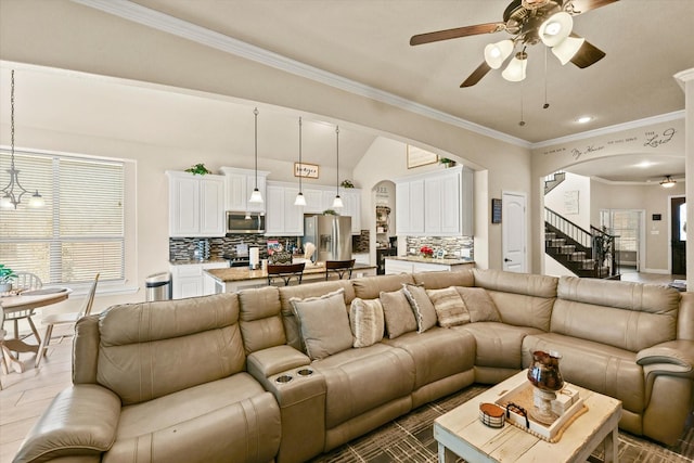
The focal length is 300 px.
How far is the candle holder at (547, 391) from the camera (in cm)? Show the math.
Endpoints: (543, 351), (549, 424)
Actual size ~ 40.1 cm
Size in pixels = sqrt((549 - 543)**2 + (424 - 351)**2) = 73 px
Depth = focal length * actual size / size in pixels = 300 * 40.1 / 73 = 164.8 cm
